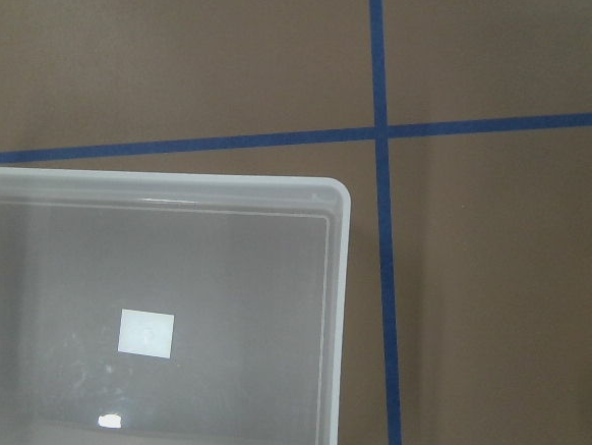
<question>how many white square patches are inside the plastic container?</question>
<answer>just one</answer>
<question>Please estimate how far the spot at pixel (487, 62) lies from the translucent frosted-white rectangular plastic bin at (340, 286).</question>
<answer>22.3 centimeters</answer>
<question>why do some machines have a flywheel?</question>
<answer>a flywheel stores spinning energy and helps keep the machine's speed steady.</answer>
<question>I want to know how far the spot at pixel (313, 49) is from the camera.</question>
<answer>38.5 centimeters</answer>
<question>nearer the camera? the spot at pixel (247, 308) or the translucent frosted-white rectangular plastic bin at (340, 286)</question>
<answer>the translucent frosted-white rectangular plastic bin at (340, 286)</answer>
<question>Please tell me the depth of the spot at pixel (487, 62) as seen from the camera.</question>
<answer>36.9 centimeters</answer>
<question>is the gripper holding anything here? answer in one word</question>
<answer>no</answer>
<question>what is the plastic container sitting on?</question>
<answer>it's sitting on a brown surface marked with blue lines.</answer>
